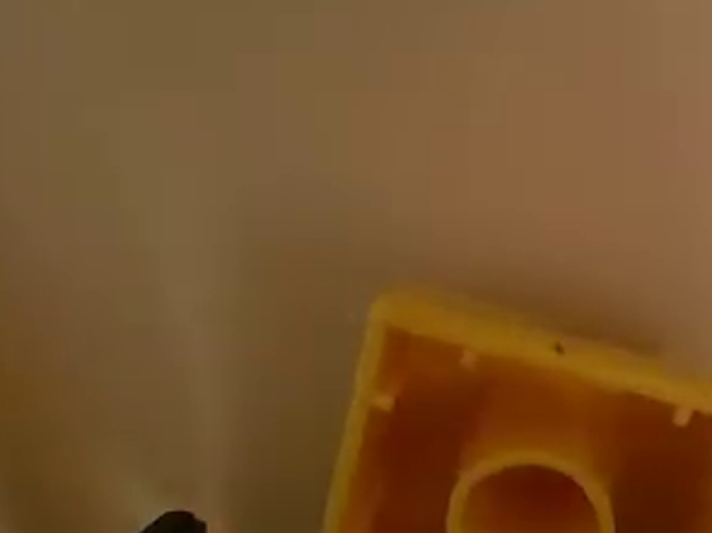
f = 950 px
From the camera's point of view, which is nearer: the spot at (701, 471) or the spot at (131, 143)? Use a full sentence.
Of the spot at (701, 471) and the spot at (131, 143), the camera is closer to the spot at (701, 471).
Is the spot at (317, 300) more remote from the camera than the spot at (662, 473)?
yes
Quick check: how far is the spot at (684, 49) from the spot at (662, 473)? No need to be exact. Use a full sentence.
The spot at (684, 49) and the spot at (662, 473) are 0.04 m apart.
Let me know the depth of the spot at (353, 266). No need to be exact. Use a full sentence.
The camera is separated from the spot at (353, 266) by 0.09 m.
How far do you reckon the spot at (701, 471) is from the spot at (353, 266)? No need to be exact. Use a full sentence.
The spot at (353, 266) lies at a distance from the spot at (701, 471) of about 0.04 m.
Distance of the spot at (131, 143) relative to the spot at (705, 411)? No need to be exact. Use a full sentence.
A string stretched from the spot at (705, 411) to the spot at (131, 143) would measure 0.06 m.
